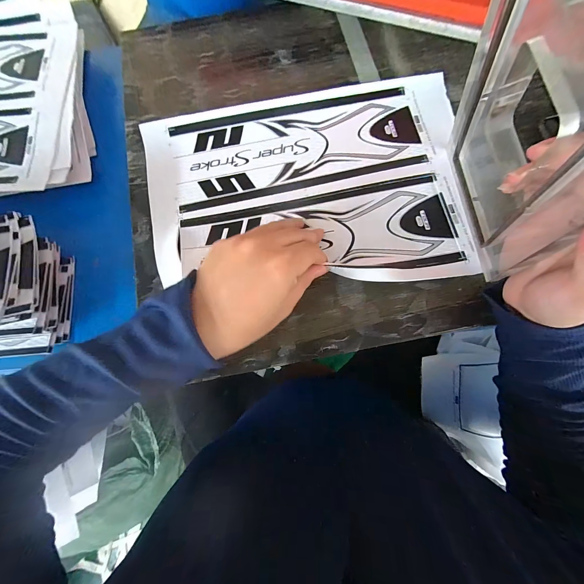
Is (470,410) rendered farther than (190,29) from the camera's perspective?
Yes

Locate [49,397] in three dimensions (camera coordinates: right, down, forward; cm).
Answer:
(-16.0, 7.0, 17.6)

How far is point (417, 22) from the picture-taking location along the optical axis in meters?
0.272

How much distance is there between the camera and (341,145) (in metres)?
0.294

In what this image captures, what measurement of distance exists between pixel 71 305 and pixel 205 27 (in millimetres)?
378

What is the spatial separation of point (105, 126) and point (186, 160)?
0.549 feet

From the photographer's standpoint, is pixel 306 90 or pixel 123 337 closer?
pixel 123 337

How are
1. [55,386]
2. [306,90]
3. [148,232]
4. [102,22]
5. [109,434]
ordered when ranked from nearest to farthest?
[55,386] → [148,232] → [306,90] → [109,434] → [102,22]

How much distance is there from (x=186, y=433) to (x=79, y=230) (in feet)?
1.296

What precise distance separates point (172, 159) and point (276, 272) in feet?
0.707

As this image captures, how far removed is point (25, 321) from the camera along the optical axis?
10.01 inches

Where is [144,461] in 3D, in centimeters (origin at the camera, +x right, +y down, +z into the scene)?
(-33.8, 38.6, 60.8)

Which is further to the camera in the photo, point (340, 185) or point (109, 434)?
point (109, 434)

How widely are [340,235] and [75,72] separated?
38.5 cm

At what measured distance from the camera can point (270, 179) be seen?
0.943 ft

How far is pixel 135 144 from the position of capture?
300 mm

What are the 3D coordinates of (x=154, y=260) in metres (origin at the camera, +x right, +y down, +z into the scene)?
(-0.139, -0.032, 0.270)

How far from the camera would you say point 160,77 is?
0.328m

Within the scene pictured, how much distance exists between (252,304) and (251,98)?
0.889 ft

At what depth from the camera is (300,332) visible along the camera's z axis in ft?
0.823

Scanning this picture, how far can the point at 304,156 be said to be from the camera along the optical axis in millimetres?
292

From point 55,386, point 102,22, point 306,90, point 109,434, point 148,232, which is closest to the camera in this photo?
point 55,386

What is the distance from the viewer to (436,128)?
293 millimetres
